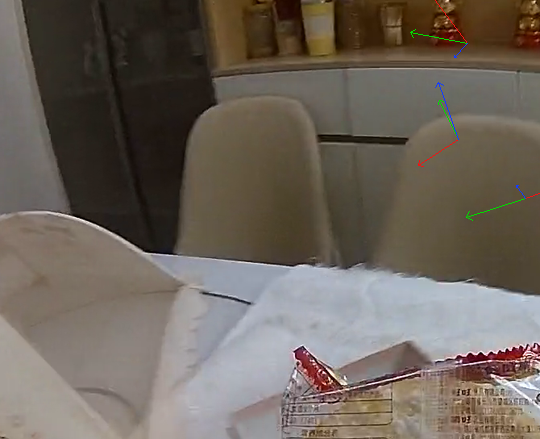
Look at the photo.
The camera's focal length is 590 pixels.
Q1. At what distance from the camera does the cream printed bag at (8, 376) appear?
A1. That's 1.8 ft.

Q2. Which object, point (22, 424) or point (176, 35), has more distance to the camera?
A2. My answer is point (176, 35).

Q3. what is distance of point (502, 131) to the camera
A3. It's about 3.6 ft away.

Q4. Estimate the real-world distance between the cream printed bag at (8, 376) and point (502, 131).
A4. The distance is about 3.1 ft.

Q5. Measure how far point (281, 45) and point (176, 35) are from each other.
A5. Straight line: 1.1 ft.

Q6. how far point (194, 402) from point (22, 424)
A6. Looks like 0.7 ft.

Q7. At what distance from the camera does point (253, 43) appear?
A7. Roughly 5.9 ft.

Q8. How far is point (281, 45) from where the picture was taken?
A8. I'd say 5.7 ft.

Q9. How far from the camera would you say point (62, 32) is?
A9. Point (62, 32) sits about 6.7 ft away.

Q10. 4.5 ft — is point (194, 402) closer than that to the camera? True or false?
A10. True.

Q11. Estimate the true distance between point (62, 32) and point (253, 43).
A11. Just about 2.5 ft.

